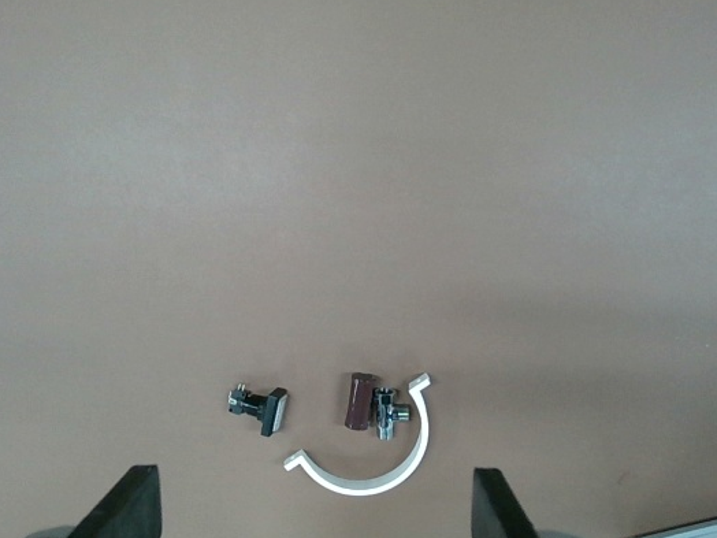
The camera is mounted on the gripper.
distance pixel column 323, row 434 and the white clip near column 364, row 489
Measure in meters.
Approx. 0.08 m.

distance pixel column 449, row 457 and pixel column 642, row 410
Measure in meters.
Approx. 0.23 m.

distance pixel column 635, row 234 and pixel column 201, row 389
Measure in meters.
Approx. 0.53 m.

distance pixel column 25, row 427 and pixel column 252, row 405
Measure in meters.
Approx. 0.29 m.

Checking: how far is pixel column 323, row 434 from my camera right now in meters?
Approx. 0.63 m.

What's the depth to the white clip near column 364, row 489 in meters?
Approx. 0.61 m.

What's the depth of pixel column 635, row 234 in this frame in meters?
Approx. 0.60 m.

Give the depth of pixel column 25, row 427 relative to the camera. Measure in meters.
Approx. 0.63 m.

